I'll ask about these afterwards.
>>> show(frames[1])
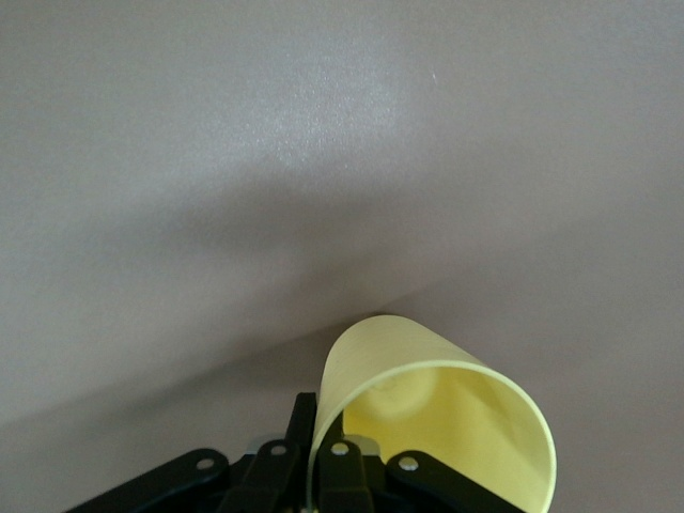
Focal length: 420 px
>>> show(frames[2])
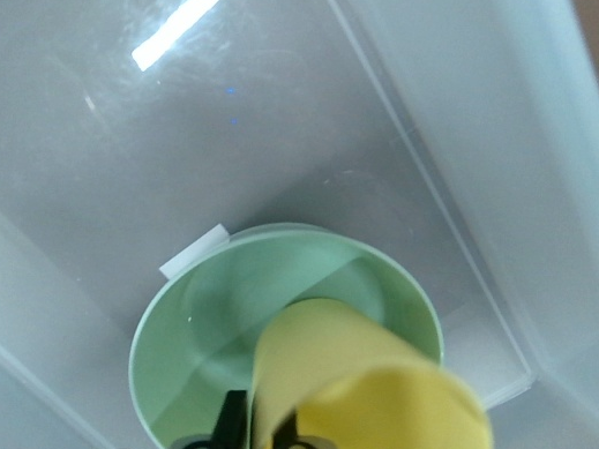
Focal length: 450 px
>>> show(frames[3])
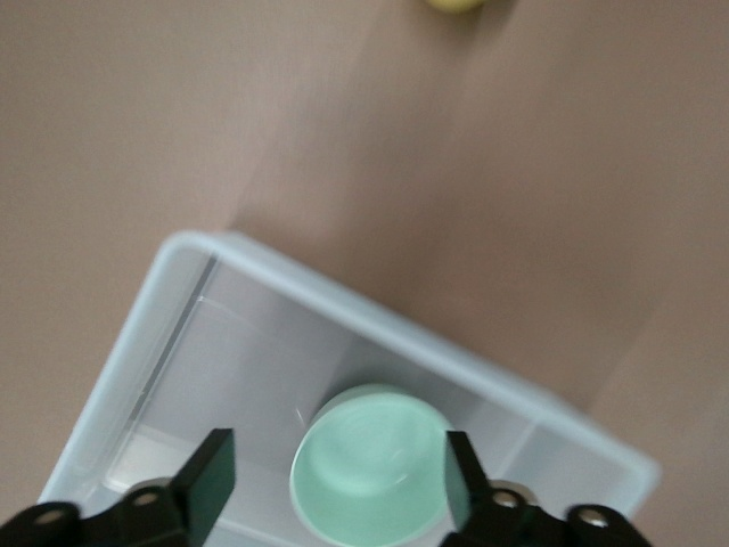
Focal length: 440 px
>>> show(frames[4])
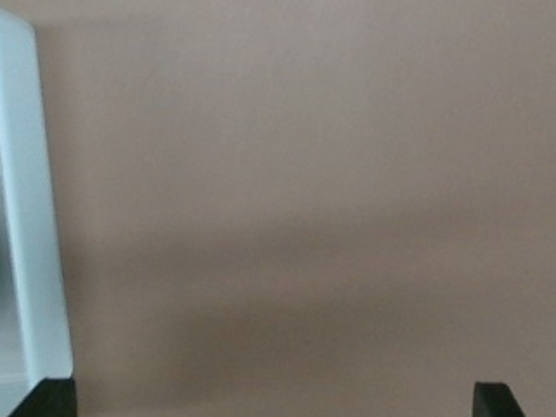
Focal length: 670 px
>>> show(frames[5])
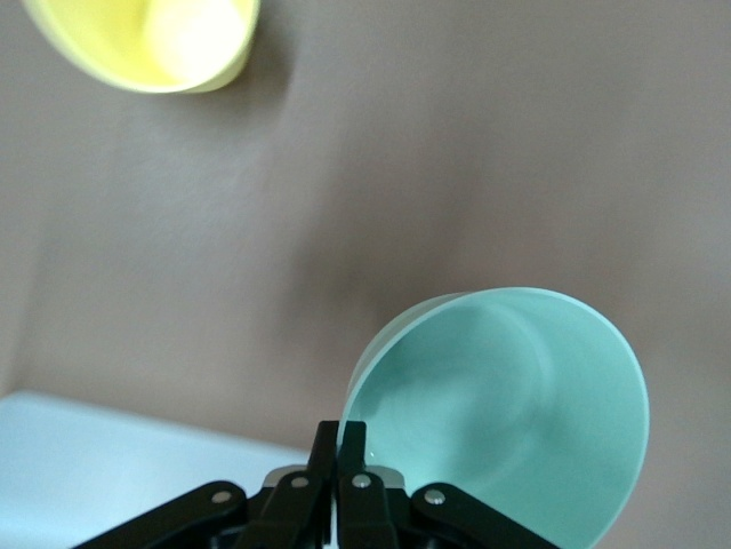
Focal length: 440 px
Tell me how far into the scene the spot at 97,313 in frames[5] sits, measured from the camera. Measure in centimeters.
24.7 centimetres
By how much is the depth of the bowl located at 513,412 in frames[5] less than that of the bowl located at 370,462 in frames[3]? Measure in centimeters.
12.1 centimetres
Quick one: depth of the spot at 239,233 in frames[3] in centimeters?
29.4 centimetres
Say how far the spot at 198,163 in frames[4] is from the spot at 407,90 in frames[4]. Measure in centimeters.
18.6 centimetres
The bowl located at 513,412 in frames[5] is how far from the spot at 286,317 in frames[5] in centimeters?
13.5 centimetres
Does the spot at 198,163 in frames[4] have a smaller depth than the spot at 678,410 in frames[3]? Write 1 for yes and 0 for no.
0
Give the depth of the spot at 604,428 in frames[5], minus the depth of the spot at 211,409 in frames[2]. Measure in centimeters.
-2.7 centimetres
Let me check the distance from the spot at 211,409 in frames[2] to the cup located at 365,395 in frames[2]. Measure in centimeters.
7.2 centimetres
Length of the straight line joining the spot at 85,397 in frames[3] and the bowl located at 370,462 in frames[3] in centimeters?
21.0 centimetres
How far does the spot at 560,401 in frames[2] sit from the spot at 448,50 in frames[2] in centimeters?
19.1 centimetres
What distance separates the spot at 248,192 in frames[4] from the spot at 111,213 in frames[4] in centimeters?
11.5 centimetres
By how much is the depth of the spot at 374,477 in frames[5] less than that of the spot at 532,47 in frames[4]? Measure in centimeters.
42.3 centimetres
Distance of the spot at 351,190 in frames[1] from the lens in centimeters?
19.8 centimetres
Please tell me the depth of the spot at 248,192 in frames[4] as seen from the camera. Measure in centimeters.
56.9 centimetres
